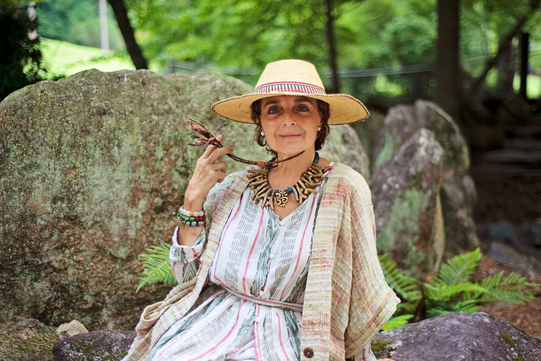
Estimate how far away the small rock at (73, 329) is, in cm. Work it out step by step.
Opposite edges: (55, 332), (83, 325)
Real size ≈ 20.7 cm
Size in the image = √((83 − 55)² + (332 − 325)²) = 29 px
Focal length ≈ 460 px
Distance = focal length × real size ÷ size in the image = 460 × 20.7 ÷ 29 = 328.3 cm
